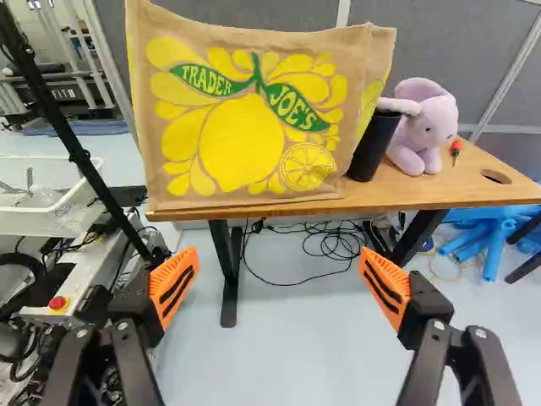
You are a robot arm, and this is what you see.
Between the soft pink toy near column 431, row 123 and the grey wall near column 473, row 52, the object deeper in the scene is the grey wall.
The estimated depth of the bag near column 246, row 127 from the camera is 42 cm.
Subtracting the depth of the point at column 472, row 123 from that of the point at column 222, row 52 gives -72 cm.
